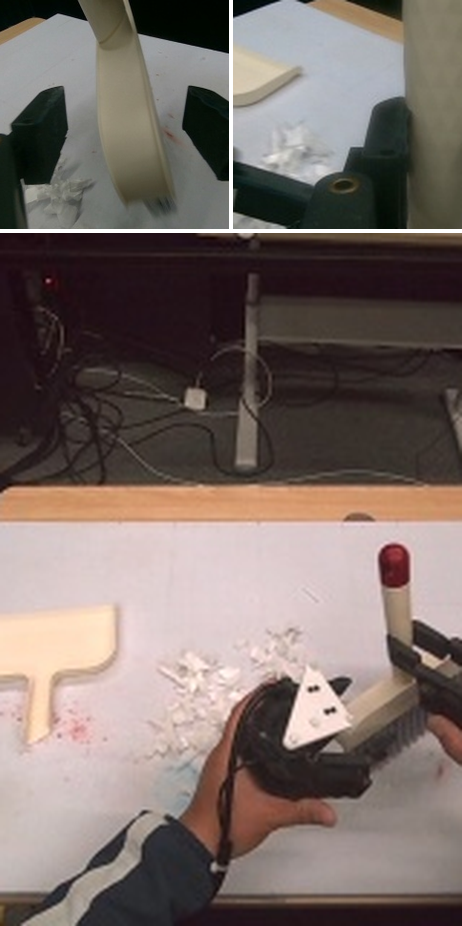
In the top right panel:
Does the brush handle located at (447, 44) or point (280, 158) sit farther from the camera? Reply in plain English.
Point (280, 158) is farther.
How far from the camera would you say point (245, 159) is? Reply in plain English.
365 mm, roughly.
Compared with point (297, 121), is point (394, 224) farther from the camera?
Nope
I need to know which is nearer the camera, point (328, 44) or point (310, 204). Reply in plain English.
Looks like point (310, 204).
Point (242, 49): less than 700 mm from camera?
Yep
